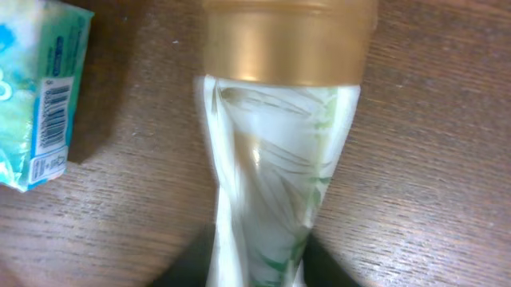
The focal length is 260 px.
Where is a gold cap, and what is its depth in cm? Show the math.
Pixel: (283, 42)
Edges: (207, 43), (368, 43)
Apparent size = 368 - 207 = 161 px
Actual size ≈ 6.6 cm
Distance = focal length * actual size / apparent size = 260 * 6.6 / 161 = 10.7 cm
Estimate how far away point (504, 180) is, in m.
0.112
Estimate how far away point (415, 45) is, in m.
0.103
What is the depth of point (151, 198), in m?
0.131
